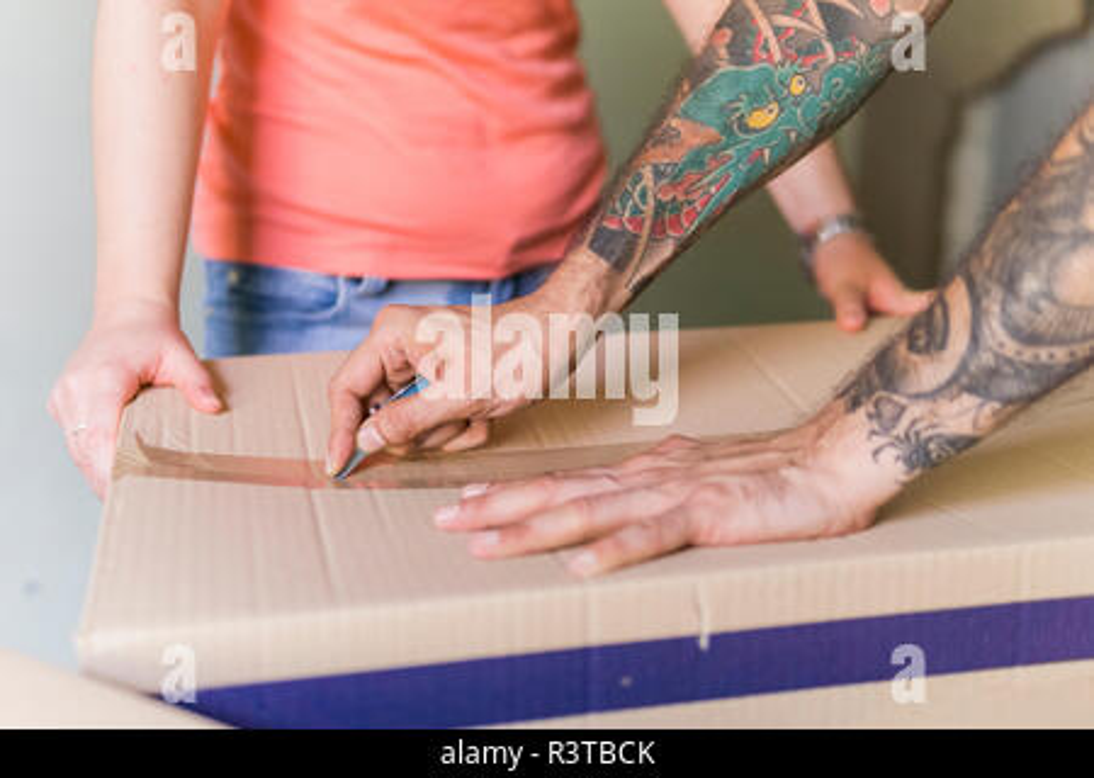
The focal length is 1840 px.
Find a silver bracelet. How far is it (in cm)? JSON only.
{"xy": [827, 237], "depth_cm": 107.3}
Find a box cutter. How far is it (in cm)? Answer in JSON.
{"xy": [387, 402], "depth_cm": 84.4}
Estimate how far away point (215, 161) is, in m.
1.015
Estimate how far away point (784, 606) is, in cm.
69.1
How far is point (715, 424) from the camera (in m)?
0.860
